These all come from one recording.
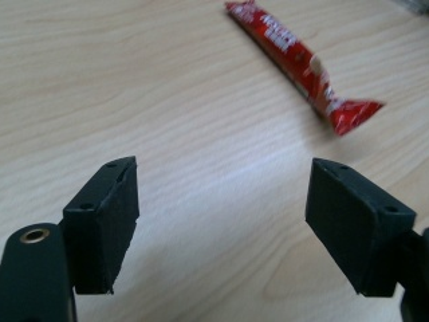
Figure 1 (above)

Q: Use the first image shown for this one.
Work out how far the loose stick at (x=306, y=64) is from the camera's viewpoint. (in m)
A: 0.177
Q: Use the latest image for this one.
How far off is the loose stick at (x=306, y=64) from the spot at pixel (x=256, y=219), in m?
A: 0.101
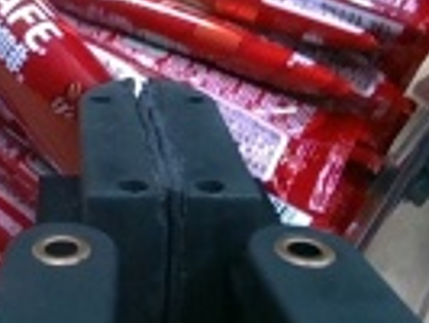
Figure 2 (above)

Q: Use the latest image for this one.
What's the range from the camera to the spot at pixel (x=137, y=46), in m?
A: 0.169
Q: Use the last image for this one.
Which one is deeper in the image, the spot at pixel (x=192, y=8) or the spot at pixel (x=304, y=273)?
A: spot at pixel (x=192, y=8)
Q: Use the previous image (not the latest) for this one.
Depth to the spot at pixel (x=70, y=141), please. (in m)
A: 0.144
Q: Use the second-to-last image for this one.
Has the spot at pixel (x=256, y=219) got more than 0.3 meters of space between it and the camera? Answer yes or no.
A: no
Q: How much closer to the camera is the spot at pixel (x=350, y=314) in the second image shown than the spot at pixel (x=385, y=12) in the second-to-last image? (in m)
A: 0.189
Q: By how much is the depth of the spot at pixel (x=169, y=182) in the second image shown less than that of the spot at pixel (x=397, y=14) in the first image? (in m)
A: 0.173
